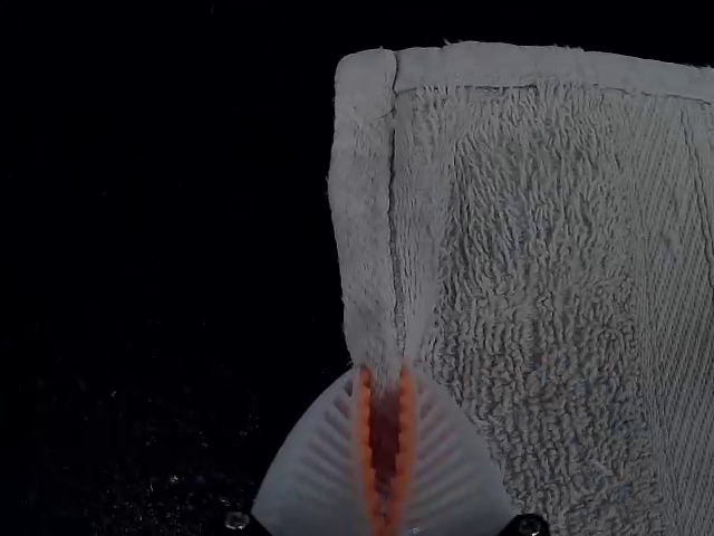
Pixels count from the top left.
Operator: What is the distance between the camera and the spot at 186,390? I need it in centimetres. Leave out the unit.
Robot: 11
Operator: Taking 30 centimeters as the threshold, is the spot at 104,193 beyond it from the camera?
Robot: No.
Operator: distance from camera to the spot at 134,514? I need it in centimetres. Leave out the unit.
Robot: 11
